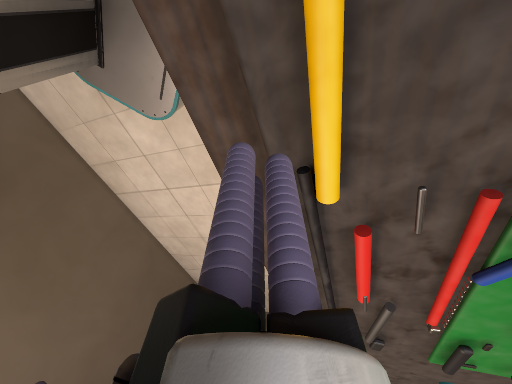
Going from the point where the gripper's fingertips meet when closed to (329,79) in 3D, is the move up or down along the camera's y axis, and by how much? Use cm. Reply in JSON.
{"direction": "up", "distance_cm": 8.0}

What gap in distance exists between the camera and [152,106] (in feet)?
2.92

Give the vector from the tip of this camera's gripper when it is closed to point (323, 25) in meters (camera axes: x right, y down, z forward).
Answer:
(0.051, -0.109, 0.024)

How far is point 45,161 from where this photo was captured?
144.2 cm

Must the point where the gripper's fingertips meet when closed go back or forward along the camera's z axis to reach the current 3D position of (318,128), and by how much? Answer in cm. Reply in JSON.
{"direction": "forward", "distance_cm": 8.0}

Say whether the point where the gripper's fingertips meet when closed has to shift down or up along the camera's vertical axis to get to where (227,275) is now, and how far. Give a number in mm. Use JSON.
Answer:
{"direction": "down", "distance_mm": 43}

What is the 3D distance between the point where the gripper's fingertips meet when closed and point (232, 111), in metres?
0.20

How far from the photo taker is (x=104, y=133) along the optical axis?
4.655 ft

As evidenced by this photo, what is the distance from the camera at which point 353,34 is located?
0.610ft

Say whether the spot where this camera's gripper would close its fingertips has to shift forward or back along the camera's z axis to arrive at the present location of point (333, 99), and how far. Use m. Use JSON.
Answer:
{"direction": "forward", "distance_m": 0.058}

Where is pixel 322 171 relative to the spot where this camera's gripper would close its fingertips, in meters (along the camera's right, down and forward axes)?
(0.078, -0.005, 0.111)

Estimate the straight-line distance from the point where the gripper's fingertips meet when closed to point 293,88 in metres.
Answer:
0.13

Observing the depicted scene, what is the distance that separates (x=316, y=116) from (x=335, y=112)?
0.70 inches

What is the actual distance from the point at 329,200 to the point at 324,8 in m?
0.19

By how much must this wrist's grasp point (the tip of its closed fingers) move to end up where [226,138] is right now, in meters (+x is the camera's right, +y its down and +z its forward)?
(-0.049, -0.068, 0.207)

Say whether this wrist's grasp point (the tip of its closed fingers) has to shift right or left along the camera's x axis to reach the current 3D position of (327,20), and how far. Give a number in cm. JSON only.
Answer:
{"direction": "right", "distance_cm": 5.4}

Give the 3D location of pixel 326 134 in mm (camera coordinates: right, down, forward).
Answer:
(73, -59, 220)

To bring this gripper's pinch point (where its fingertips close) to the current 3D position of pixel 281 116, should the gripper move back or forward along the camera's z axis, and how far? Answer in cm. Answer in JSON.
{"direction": "forward", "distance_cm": 11.0}

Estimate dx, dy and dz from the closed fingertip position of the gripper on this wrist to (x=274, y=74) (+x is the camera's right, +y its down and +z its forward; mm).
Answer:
(19, -104, 82)
